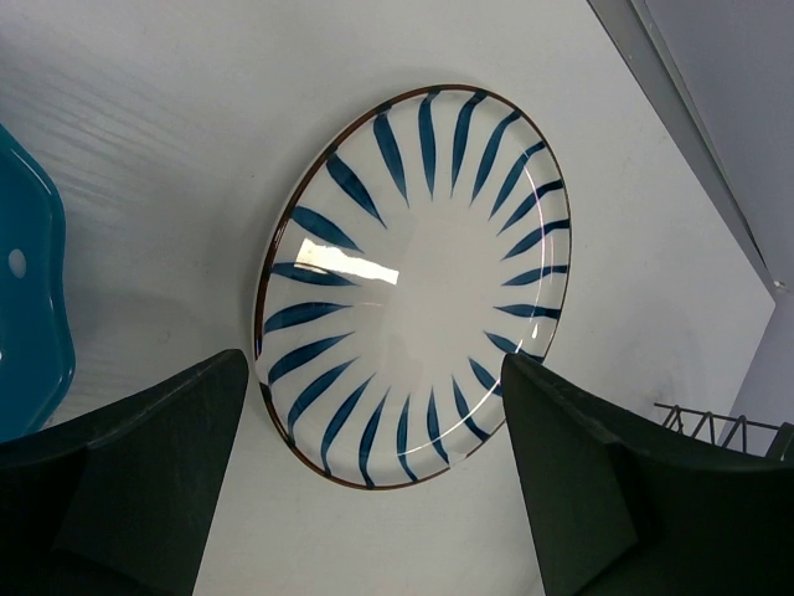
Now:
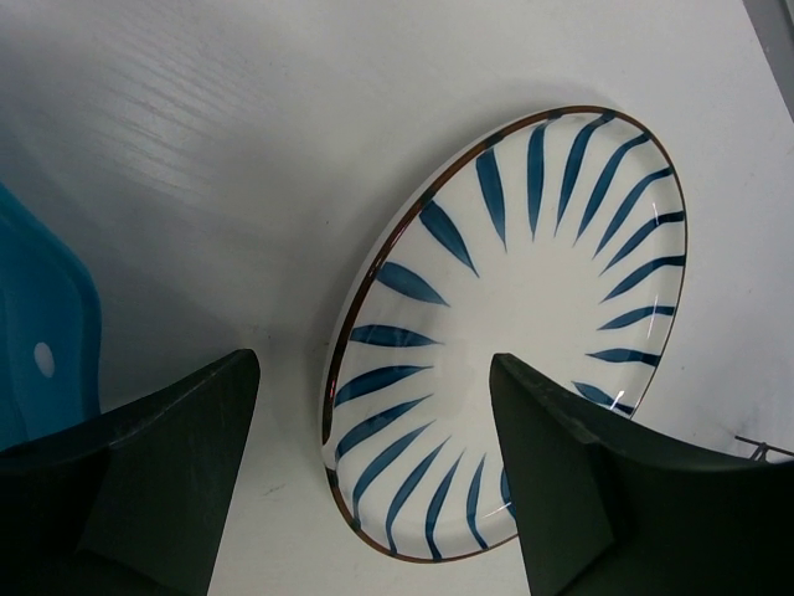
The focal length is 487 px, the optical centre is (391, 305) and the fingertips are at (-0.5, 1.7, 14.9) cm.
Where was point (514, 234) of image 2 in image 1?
[414, 192]
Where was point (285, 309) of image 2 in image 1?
[218, 246]
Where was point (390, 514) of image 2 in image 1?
[324, 442]
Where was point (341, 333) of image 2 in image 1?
[266, 267]
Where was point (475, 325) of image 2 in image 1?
[388, 272]
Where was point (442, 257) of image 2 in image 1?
[350, 207]
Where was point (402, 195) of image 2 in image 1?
[313, 153]
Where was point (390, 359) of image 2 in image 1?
[312, 295]
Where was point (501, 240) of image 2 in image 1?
[403, 196]
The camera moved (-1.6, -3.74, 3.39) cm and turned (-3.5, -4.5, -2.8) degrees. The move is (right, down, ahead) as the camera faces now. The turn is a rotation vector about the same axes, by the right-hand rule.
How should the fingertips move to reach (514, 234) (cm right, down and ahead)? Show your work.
In image 1: (414, 192)
Lens distortion: small
With the camera's turn undone = (414, 192) rotated by (3.5, 4.5, 2.8) degrees = (460, 161)
Shift in y = 161 - 234 = -73 px
Pixels from centre = 161 - 305 = -144 px
Depth = (focal length * move down - pixels from centre * move ahead) / shift = (487 * (-3.74) - (-144) * 3.39) / (-73) = (-1821.38 - (-488.16)) / (-73) = -1333.22 / (-73) = 18.3 cm
Right of the camera = (x - centre x) * depth / focal length = (514 - 391) * 18.3 / 487 = 4.6 cm
Down from the camera = (y - centre y) * depth / focal length = (234 - 305) * 18.3 / 487 = -2.7 cm
From the fingertips = (right, down, depth) - fingertips = (4.6, -2.7, 18.3) - (-0.5, 1.7, 14.9) = (5.1, -4.4, 3.4) cm
Between the fingers? no
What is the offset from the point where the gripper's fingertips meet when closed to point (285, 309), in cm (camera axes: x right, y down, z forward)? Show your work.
In image 1: (218, 246)
Lens distortion: small
With the camera's turn undone = (218, 246) rotated by (3.5, 4.5, 2.8) degrees = (262, 210)
Shift in y = 210 - 309 = -99 px
Pixels from centre = 210 - 305 = -95 px
Depth = (focal length * move down - pixels from centre * move ahead) / shift = (487 * (-3.74) - (-95) * 3.39) / (-99) = (-1821.38 - (-322.05)) / (-99) = -1499.33 / (-99) = 15.1 cm
Right of the camera = (x - centre x) * depth / focal length = (285 - 391) * 15.1 / 487 = -3.3 cm
Down from the camera = (y - centre y) * depth / focal length = (309 - 305) * 15.1 / 487 = 0.1 cm
From the fingertips = (right, down, depth) - fingertips = (-3.3, 0.1, 15.1) - (-0.5, 1.7, 14.9) = (-2.8, -1.6, 0.2) cm
Between the fingers? maybe
